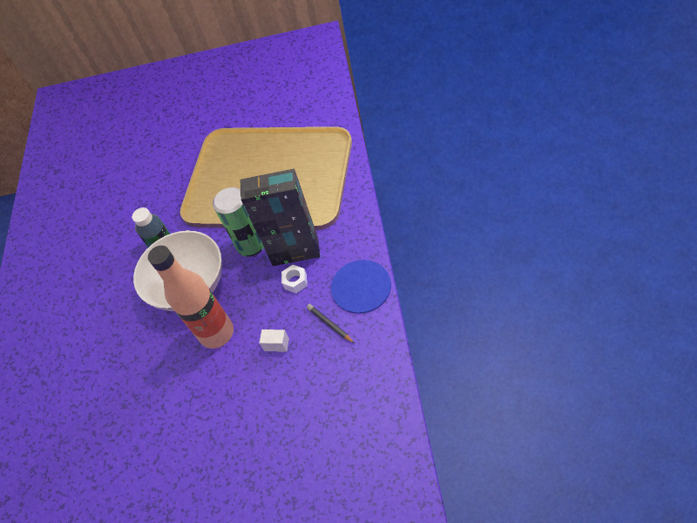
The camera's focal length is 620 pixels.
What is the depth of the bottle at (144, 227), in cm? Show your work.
Physical size ≈ 4.5 cm
Opposite edges: (137, 233), (159, 217)
Size in pixels = sqrt((159 - 137)^2 + (233 - 217)^2) = 27 px
Distance = focal length * physical size / size in pixels = 620 * 4.5 / 27 = 103.3 cm
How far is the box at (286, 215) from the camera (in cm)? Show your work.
Physical size ≈ 9.1 cm
Opposite edges: (253, 227), (308, 208)
Size in pixels = sqrt((308 - 253)^2 + (227 - 208)^2) = 58 px
Distance = focal length * physical size / size in pixels = 620 * 9.1 / 58 = 97.3 cm
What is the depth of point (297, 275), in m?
1.05
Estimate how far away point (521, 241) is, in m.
1.74
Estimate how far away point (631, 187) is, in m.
1.78
